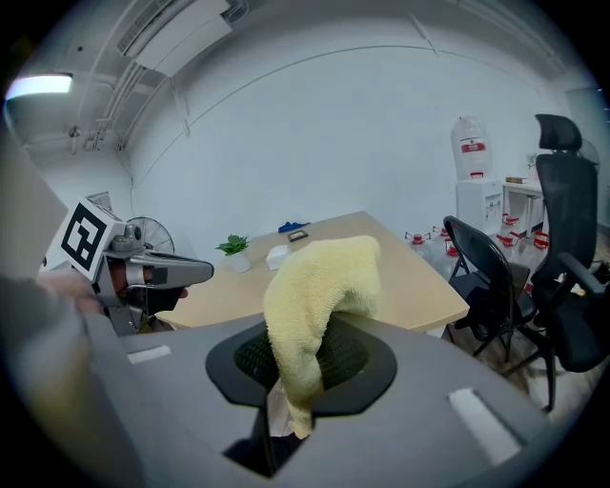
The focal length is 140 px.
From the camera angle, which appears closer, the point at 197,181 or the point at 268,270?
the point at 268,270

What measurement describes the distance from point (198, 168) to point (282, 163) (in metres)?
0.926

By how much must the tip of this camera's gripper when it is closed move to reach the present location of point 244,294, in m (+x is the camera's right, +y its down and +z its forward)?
(-0.189, 0.124, 0.318)

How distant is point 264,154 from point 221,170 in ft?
1.509

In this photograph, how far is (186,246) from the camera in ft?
5.135

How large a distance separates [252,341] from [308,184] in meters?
1.126

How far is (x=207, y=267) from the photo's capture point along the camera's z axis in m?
0.162

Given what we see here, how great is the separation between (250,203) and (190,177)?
2.702 feet

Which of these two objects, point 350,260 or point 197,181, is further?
point 197,181

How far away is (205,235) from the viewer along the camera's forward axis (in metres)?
1.436

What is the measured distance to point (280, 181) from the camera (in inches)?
43.52

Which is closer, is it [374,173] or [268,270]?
[268,270]

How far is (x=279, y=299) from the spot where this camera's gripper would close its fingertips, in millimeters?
35

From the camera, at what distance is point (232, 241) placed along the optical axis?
1.959ft

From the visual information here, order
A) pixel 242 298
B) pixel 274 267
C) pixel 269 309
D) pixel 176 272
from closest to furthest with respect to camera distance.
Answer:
pixel 269 309 → pixel 176 272 → pixel 242 298 → pixel 274 267

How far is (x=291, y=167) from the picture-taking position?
105.2cm

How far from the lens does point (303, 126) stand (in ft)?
3.031

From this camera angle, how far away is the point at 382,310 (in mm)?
227

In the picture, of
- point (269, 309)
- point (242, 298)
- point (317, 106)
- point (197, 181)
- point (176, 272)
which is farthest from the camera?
point (197, 181)

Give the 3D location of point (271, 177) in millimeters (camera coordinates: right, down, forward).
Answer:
(-282, -510, 1106)

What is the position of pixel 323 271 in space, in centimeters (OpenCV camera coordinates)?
(1.1, 1.9, 8.5)

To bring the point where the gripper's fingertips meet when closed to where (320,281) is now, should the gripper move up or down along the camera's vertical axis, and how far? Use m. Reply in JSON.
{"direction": "up", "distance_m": 0.028}

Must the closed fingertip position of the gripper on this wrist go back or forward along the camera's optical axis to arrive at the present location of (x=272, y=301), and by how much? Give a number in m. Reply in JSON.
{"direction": "back", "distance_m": 0.028}

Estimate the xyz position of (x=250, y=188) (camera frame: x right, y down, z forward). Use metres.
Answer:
(-0.483, -0.451, 1.167)

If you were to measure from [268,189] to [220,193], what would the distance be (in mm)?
514

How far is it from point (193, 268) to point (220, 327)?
0.122m

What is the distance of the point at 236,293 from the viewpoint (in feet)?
1.471
